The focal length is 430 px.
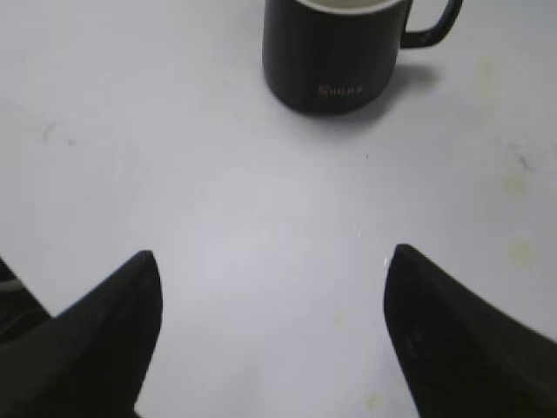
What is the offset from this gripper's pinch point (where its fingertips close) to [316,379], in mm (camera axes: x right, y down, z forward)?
(20, 70, 100)

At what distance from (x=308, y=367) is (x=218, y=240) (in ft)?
0.280

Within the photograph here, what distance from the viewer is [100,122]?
11.17 inches

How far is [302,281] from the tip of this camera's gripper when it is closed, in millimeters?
123

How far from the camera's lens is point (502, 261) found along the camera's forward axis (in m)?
0.248

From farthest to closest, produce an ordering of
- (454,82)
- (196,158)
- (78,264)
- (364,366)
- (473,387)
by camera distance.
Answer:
(454,82), (196,158), (78,264), (364,366), (473,387)

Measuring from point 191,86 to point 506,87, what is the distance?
22.0 centimetres

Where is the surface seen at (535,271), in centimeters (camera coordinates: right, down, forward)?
(14.6, 4.4, 24.6)

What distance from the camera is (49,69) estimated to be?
30.2cm

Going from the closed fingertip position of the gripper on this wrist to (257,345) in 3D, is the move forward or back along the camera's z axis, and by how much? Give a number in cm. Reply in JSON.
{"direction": "forward", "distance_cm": 10.6}

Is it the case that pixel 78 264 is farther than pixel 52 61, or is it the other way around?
pixel 52 61

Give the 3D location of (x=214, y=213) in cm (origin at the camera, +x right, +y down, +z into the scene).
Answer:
(-4.0, 1.2, 25.8)

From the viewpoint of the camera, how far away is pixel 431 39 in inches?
10.92

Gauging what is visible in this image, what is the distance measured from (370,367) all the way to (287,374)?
4.3 cm

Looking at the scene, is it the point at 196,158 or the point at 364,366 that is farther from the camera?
the point at 196,158

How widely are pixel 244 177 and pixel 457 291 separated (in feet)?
0.614

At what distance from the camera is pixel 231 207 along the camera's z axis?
0.259 m

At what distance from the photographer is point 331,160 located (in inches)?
10.78

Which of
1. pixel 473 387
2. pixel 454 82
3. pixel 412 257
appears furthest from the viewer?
pixel 454 82

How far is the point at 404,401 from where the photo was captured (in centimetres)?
21.7

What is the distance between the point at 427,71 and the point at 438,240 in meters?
0.127

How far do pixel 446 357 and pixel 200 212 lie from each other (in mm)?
190

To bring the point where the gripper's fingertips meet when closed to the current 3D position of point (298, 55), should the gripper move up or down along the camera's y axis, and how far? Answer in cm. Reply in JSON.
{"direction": "up", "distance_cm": 10.4}

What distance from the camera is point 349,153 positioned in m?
0.276

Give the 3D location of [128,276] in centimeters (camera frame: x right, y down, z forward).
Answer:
(-3.5, 1.9, 9.9)

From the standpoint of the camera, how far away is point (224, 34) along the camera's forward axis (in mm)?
316

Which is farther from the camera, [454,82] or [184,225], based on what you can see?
[454,82]
